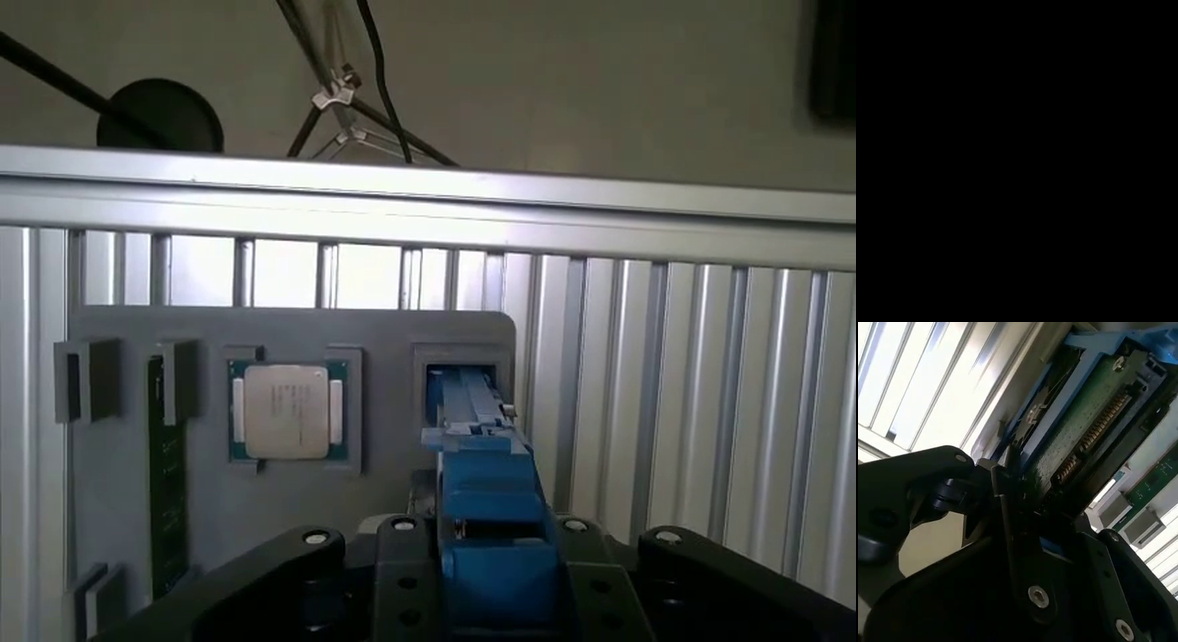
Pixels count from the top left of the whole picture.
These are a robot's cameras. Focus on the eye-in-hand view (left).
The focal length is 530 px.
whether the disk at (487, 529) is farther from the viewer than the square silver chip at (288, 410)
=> No
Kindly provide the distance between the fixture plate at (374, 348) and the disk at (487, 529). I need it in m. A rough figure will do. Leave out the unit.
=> 0.15
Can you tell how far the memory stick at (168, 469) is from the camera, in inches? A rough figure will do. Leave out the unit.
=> 9
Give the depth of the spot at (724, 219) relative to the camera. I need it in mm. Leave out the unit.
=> 260
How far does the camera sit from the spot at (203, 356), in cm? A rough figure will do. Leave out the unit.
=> 24
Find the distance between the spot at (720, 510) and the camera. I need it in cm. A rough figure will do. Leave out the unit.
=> 26
